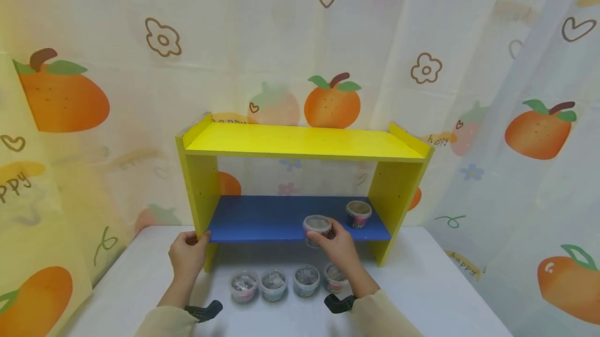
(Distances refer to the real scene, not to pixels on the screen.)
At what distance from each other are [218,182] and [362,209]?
0.42 metres

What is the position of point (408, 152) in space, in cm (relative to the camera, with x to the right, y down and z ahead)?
(22.8, -4.0, 50.5)

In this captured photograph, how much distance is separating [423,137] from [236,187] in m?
0.58

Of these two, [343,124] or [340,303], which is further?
[343,124]

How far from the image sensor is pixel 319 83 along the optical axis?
0.57 metres

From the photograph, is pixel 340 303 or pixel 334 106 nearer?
pixel 340 303

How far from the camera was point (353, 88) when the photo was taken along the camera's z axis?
580 mm

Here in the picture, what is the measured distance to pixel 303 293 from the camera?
565 mm

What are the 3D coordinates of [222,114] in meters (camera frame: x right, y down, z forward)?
(-0.219, -0.157, 0.596)

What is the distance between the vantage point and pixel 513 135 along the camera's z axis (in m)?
0.64

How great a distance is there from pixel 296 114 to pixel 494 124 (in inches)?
22.38

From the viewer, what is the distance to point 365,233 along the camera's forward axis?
0.62 meters

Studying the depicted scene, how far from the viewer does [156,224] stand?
777 millimetres

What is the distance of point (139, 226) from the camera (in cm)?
73.8

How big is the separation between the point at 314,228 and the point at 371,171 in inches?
12.51

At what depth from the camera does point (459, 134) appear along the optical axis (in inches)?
27.43

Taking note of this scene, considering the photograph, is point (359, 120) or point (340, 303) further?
point (359, 120)

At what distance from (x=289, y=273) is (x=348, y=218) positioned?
22.5cm

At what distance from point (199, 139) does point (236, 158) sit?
0.20 metres

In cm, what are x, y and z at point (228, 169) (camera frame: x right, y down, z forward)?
(-23.1, 0.4, 67.6)

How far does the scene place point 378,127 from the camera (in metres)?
0.65
